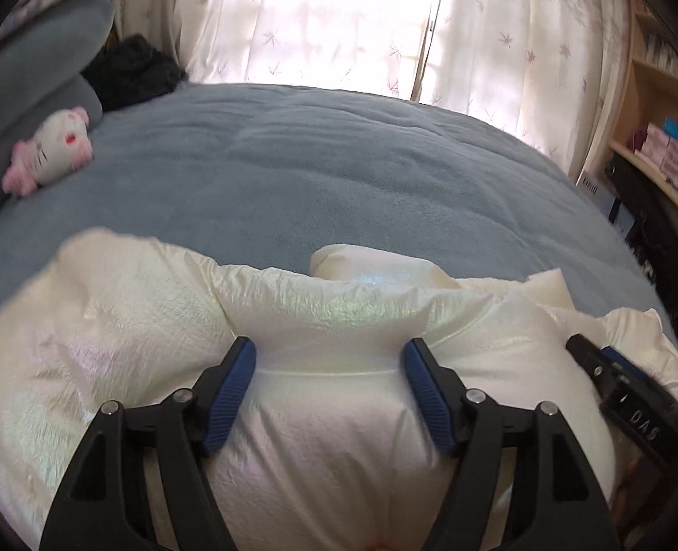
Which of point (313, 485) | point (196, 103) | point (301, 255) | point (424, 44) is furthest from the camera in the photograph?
point (424, 44)

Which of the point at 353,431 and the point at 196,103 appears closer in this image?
the point at 353,431

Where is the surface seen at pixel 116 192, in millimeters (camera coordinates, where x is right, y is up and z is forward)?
(-316, 118, 279)

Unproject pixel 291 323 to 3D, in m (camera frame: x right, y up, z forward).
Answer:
(-0.021, -0.022, 0.122)

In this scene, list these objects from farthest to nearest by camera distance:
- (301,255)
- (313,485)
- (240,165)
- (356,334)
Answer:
1. (240,165)
2. (301,255)
3. (356,334)
4. (313,485)

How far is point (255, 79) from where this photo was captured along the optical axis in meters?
1.015

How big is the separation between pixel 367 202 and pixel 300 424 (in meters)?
0.277

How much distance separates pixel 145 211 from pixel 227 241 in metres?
0.129

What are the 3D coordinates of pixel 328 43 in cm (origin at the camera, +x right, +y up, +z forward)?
(-4.1, 104.5, 90.1)

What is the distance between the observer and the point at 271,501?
70 millimetres

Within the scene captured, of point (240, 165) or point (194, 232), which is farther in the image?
point (240, 165)

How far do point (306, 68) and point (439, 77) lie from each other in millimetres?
633

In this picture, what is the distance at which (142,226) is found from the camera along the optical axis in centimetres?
24.2

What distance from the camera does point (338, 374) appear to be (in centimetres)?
11.5

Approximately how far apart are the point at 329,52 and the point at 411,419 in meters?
1.357

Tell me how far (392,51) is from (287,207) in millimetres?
1169

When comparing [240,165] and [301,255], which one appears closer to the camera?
[301,255]

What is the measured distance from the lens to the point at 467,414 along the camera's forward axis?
71 mm

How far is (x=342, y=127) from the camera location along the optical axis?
49.5cm

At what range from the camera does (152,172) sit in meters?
0.321

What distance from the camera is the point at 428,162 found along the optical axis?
1.435ft

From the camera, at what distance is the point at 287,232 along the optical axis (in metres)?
0.269

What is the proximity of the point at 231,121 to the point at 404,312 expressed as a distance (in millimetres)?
562
